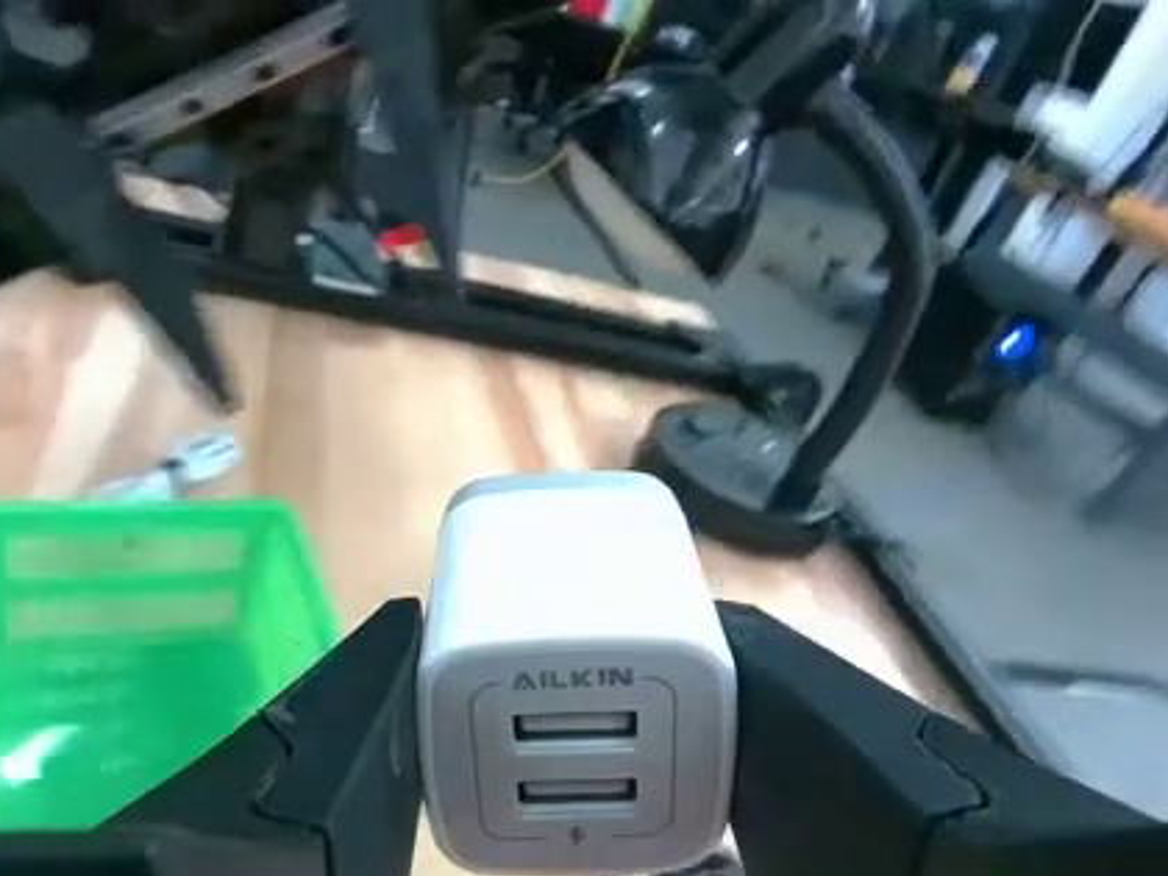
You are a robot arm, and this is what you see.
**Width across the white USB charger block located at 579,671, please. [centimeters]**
~3.0 centimeters

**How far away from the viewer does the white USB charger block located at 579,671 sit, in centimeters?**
~8.6 centimeters

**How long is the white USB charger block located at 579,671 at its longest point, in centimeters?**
~4.6 centimeters

